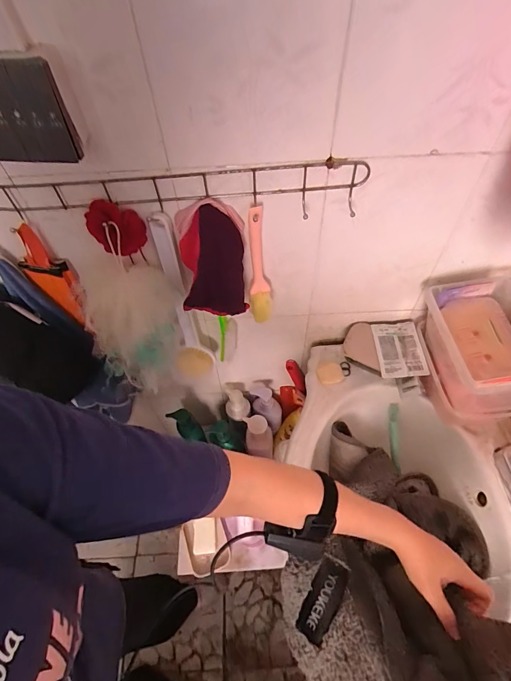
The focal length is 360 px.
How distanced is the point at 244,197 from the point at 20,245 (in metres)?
0.331

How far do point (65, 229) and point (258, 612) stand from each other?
1188 mm

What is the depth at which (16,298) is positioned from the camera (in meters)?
0.560

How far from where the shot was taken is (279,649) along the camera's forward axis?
1064mm

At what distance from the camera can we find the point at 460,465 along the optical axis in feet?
2.005

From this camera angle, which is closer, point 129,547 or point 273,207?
point 273,207

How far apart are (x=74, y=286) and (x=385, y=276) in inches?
19.57

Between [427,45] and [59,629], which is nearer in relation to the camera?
[59,629]

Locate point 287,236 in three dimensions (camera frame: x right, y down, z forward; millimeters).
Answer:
(47, -150, 515)

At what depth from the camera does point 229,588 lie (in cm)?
112.4

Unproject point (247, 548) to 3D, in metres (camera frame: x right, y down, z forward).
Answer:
(-0.019, 0.493, 0.843)

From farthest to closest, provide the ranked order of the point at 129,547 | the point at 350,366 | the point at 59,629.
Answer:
the point at 129,547, the point at 350,366, the point at 59,629

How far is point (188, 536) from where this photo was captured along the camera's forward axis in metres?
0.846

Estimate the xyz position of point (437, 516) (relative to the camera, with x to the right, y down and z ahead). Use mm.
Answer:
(292, 283, 571)

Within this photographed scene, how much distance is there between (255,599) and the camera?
1110 millimetres

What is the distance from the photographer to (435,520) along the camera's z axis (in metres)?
0.572

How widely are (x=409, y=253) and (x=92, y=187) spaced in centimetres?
45.9

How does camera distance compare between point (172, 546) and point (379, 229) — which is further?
point (172, 546)

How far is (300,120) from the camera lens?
0.391m

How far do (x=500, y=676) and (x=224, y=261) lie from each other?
0.535 metres

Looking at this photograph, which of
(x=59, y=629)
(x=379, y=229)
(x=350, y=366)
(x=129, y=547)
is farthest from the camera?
(x=129, y=547)

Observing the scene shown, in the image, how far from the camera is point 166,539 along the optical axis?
1.229m

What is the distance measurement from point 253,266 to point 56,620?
1.430 ft
